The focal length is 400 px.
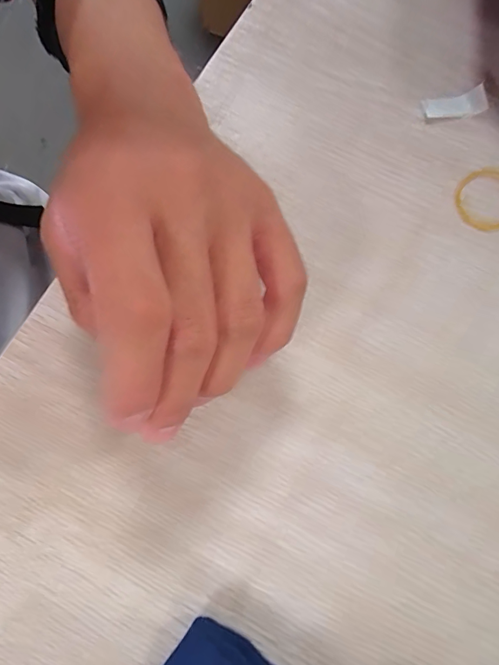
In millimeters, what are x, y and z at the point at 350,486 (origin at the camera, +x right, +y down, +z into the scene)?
(45, 68, 175)

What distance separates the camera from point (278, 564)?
6.59 inches

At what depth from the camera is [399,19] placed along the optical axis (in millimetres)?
238

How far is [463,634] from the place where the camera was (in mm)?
161

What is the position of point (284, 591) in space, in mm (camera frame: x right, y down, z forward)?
(15, 109, 165)

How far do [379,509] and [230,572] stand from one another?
0.228ft

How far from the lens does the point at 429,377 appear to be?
18.7cm

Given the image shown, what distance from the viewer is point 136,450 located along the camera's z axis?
17.8 centimetres

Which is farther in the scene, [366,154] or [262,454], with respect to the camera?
[366,154]

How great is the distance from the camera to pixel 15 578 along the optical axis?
0.164 metres

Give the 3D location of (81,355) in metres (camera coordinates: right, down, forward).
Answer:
(-0.078, 0.011, 0.188)

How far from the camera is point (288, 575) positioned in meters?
0.166

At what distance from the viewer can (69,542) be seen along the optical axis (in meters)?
0.168

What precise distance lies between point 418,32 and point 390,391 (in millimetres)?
207

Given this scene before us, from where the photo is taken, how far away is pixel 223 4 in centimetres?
93.4

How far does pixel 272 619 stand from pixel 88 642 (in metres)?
0.075

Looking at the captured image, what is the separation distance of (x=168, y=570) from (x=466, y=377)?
0.520 feet

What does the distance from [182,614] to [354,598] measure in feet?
0.236

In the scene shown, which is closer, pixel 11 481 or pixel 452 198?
pixel 11 481

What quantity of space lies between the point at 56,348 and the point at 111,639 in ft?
0.413

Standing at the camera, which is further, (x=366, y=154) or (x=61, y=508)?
(x=366, y=154)
